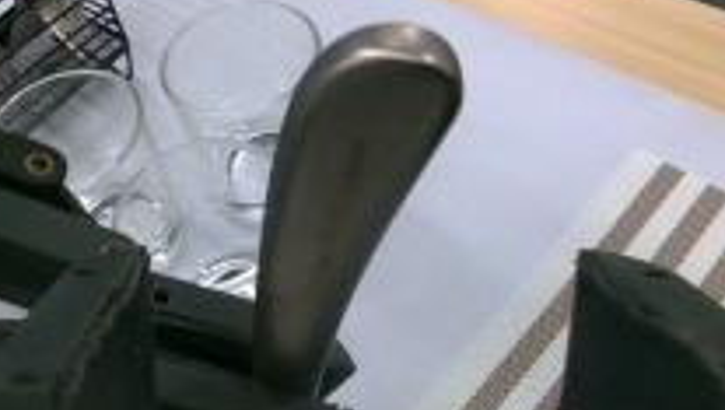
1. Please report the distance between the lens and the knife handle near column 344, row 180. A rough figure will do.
10 centimetres
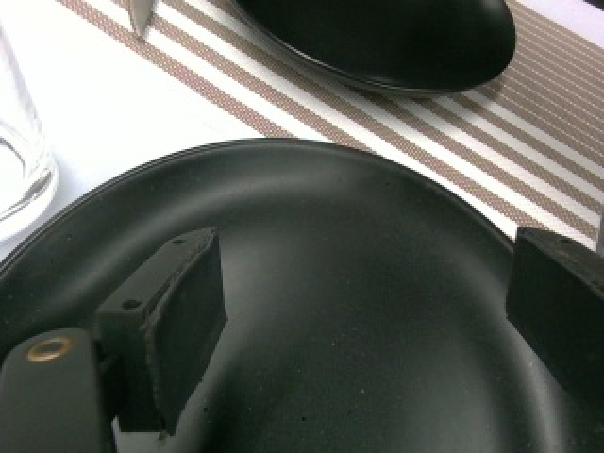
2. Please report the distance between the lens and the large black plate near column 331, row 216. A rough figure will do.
17 centimetres
